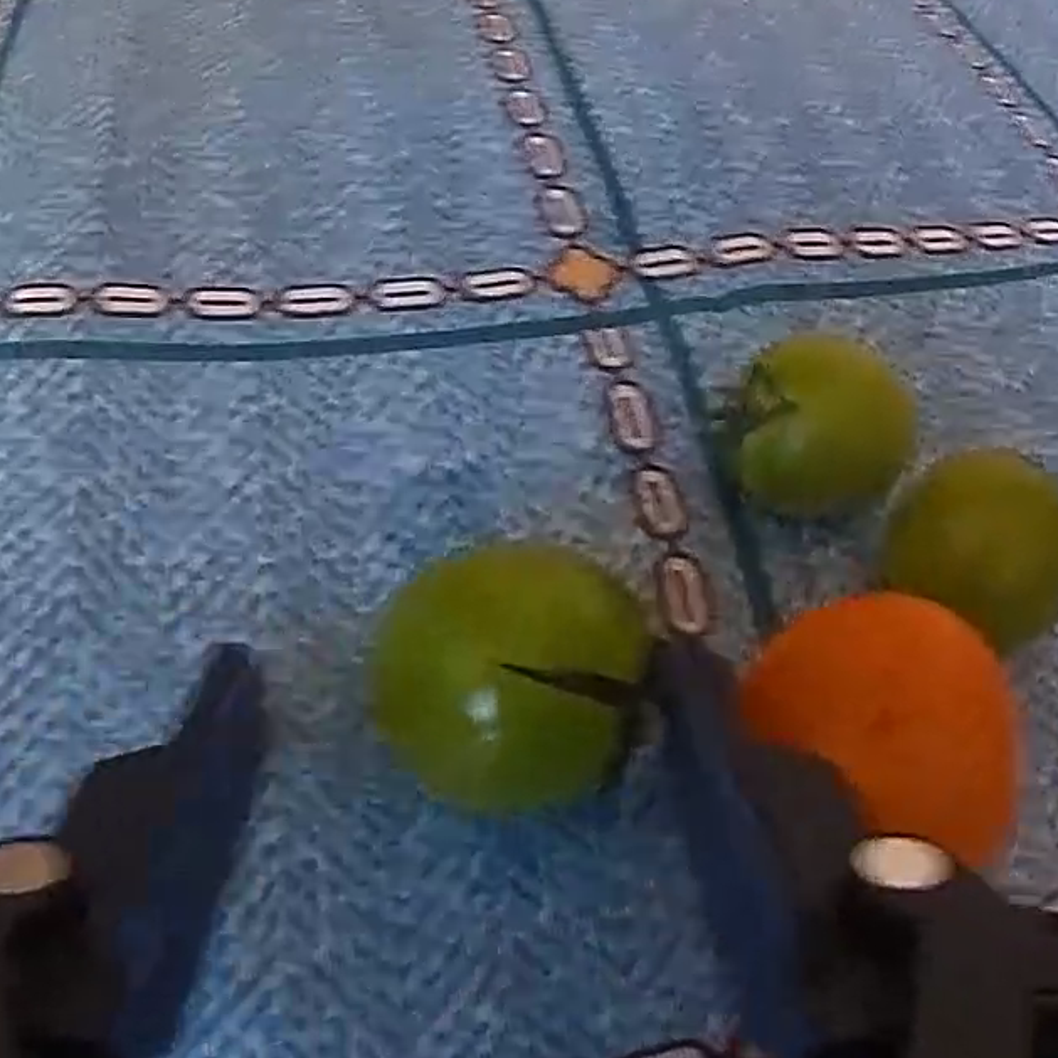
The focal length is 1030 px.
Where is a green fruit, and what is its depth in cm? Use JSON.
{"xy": [466, 715], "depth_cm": 10.8}
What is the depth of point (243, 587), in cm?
14.1
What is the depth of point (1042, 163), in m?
0.215
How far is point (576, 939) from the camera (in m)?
0.114
